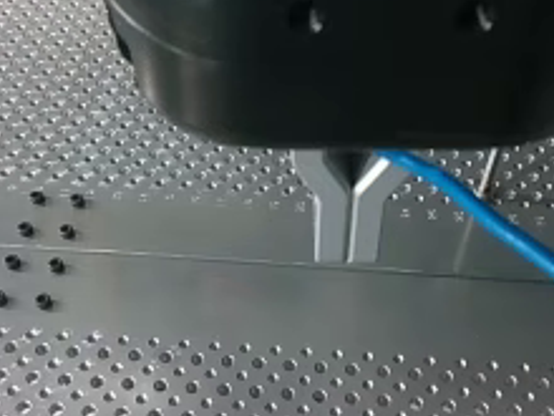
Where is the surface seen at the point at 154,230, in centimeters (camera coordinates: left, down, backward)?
(8.9, 1.7, -56.1)

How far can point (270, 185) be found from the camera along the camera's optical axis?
0.591 meters

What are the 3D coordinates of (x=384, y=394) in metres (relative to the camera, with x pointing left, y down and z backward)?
(-0.067, 0.117, -0.478)

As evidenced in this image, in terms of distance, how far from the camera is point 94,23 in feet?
2.364

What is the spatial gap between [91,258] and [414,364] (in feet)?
0.770

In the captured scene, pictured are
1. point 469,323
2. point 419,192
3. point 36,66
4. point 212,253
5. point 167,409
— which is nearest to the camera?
point 167,409

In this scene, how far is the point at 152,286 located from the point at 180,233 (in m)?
0.049

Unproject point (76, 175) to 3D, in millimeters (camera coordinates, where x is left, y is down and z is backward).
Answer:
(155, -25, -596)

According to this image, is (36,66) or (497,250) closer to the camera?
(497,250)

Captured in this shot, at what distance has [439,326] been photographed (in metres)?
0.510

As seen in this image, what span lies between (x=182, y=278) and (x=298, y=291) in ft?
0.267

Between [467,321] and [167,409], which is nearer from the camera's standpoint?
[167,409]

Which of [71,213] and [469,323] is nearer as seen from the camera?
[469,323]

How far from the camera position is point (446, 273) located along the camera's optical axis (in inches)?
21.19

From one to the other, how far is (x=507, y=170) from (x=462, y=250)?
9.4 cm

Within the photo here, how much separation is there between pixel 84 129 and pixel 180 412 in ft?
0.874

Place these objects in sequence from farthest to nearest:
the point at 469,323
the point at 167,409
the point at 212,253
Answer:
1. the point at 212,253
2. the point at 469,323
3. the point at 167,409

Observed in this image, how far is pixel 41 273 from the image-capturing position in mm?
535

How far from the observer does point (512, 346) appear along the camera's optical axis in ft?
1.644

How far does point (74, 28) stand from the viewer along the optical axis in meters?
0.717

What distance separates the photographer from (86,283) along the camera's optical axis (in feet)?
1.740

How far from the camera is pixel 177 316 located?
51.4 centimetres

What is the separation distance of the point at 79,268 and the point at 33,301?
1.48 inches
